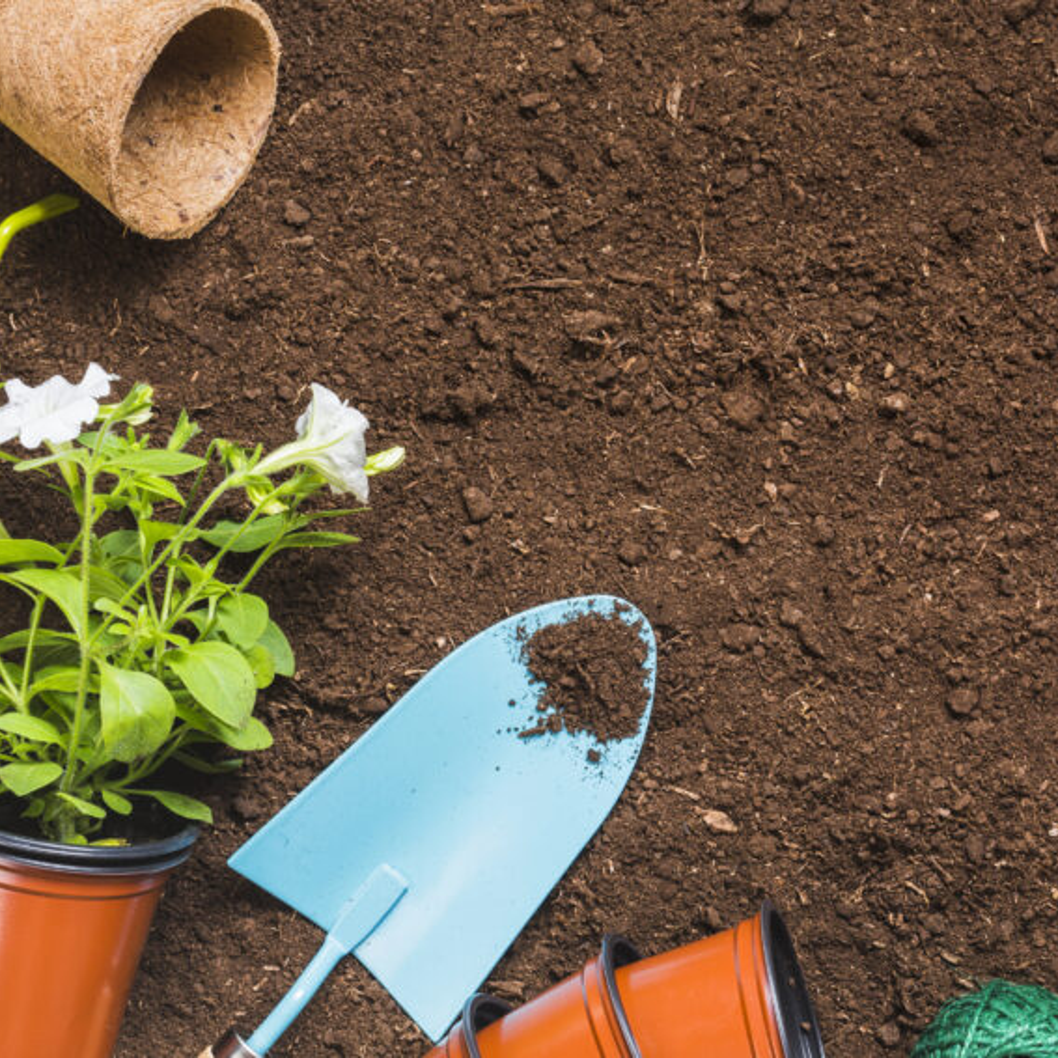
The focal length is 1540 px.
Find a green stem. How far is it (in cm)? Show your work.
Location: (86, 620)
Edge pixels: (71, 829), (101, 430)
Span in the image = sqrt((101 - 71)^2 + (829 - 430)^2) = 400 px
True span ≈ 12.8 cm
Distance from the camera = focal length * true span / span in the image = 1540 * 12.8 / 400 = 49.3 cm
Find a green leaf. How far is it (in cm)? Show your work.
Location: (157, 461)
Edge pixels: (109, 461), (204, 461)
Span in the image = 204 - 109 = 95 px
True span ≈ 3.0 cm
Distance from the camera = focal length * true span / span in the image = 1540 * 3.0 / 95 = 48.6 cm
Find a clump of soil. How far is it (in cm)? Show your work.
Location: (590, 678)
Edge pixels: (577, 618), (605, 741)
Span in the image = sqrt((605 - 577)^2 + (741 - 618)^2) = 126 px
True span ≈ 4.8 cm
Distance from the camera = focal length * true span / span in the image = 1540 * 4.8 / 126 = 58.7 cm
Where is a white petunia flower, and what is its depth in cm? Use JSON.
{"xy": [41, 411], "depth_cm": 47.4}
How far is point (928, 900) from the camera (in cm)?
59.0
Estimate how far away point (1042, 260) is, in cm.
59.8
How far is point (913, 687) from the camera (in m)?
0.595
